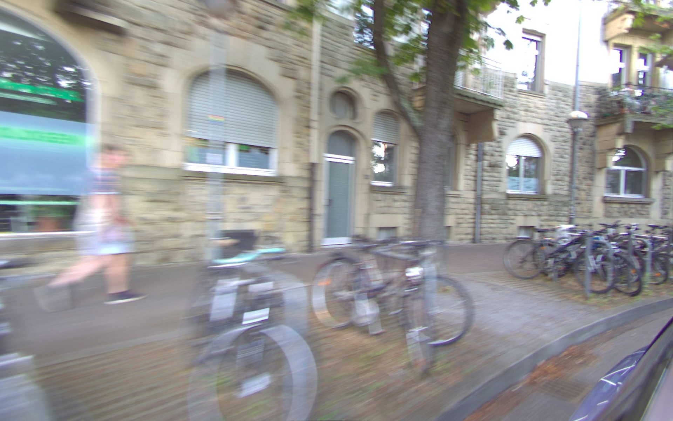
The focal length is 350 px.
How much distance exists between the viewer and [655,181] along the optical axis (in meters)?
13.7

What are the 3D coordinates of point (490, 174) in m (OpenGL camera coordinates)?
(5.28, 1.01, -11.56)

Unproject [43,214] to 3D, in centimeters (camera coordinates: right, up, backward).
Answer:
(-454, -11, -547)

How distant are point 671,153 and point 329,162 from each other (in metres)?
13.8

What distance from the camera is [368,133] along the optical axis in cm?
916

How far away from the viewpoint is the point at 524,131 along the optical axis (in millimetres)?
12026

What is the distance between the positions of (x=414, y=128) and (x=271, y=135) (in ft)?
11.1

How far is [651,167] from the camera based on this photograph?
13787 mm

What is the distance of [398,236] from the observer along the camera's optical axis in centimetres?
309

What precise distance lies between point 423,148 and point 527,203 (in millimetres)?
8422

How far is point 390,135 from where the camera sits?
9.91 metres

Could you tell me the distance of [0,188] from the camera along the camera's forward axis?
4856 mm

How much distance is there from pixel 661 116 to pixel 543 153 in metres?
4.23

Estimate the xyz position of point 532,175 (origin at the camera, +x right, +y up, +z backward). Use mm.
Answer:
(7496, 1121, -13019)

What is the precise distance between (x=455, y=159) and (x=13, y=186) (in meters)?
10.7

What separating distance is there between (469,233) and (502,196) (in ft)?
5.60

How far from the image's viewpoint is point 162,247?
20.4 ft

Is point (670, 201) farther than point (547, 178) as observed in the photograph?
Yes

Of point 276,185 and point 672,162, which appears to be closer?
point 276,185

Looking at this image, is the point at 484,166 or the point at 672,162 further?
the point at 672,162

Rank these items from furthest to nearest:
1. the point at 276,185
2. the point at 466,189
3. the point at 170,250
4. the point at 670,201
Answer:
the point at 670,201
the point at 466,189
the point at 276,185
the point at 170,250

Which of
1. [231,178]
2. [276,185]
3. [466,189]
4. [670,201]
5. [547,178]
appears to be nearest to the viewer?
[231,178]

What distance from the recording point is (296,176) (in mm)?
7877
